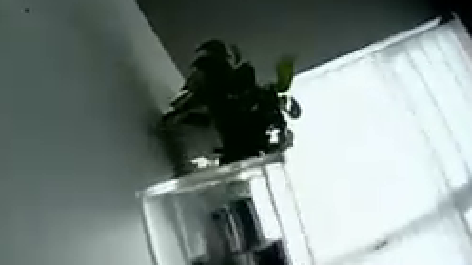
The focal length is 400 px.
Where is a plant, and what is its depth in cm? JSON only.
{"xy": [223, 100], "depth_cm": 94.4}
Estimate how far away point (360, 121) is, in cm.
254.0
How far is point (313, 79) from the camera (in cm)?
269.1
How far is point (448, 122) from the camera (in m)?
2.439
